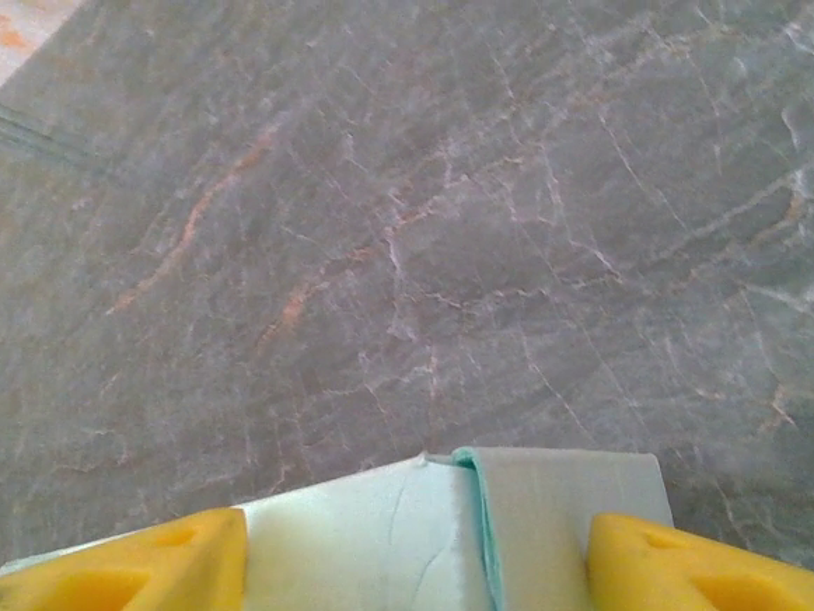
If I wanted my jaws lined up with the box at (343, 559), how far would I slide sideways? Just about 0.5in to the left.
